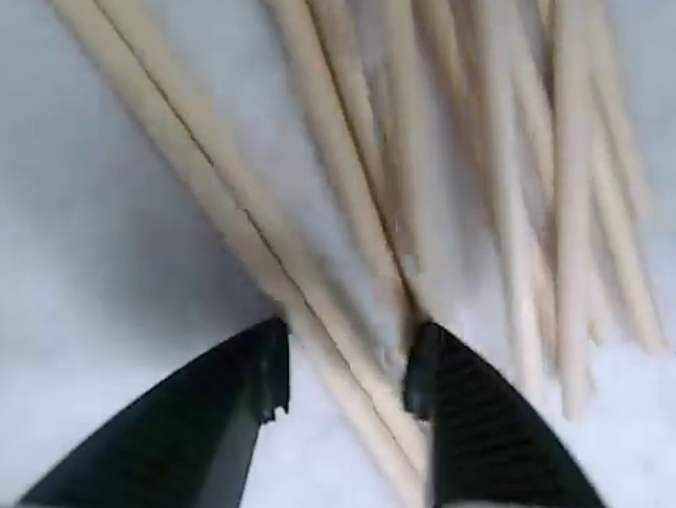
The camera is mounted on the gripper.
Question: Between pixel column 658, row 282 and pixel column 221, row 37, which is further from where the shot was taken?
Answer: Pixel column 658, row 282.

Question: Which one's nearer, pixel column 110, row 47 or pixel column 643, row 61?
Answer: Pixel column 110, row 47.

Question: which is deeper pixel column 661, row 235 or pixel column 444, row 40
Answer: Pixel column 661, row 235.

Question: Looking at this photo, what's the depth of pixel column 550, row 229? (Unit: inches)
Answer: 5.6 inches.

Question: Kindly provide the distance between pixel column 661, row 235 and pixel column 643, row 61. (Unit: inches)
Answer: 1.6 inches.

